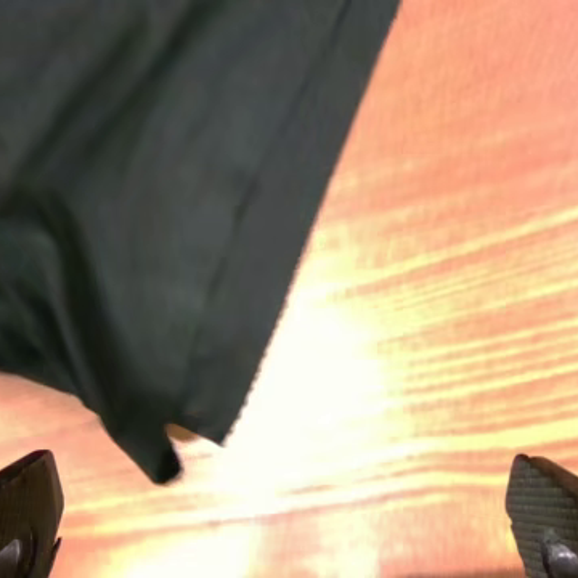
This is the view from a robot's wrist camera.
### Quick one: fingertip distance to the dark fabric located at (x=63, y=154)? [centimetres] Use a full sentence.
The separation between the fingertips and the dark fabric measures 24.2 cm.

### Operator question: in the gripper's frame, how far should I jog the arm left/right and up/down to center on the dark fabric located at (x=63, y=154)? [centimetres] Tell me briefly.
Shift 12.4 cm left and 2.1 cm up.

